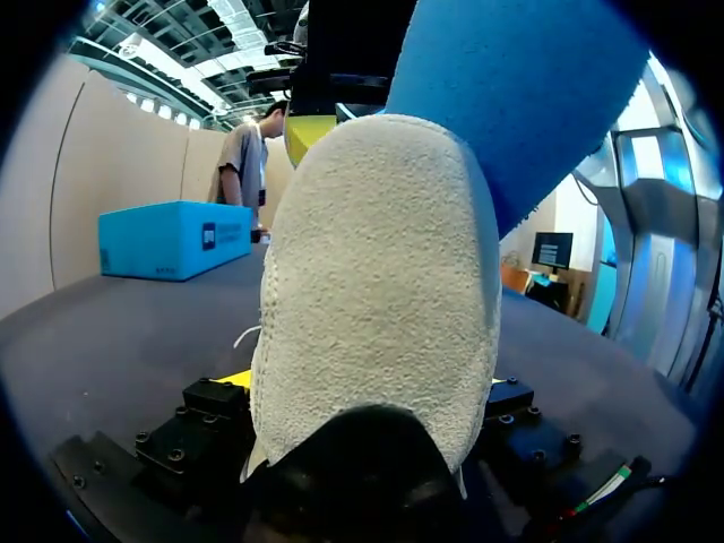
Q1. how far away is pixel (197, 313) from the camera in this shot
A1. ~9.0 inches

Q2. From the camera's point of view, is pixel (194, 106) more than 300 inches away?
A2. no

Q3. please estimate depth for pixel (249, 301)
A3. ~11.4 inches

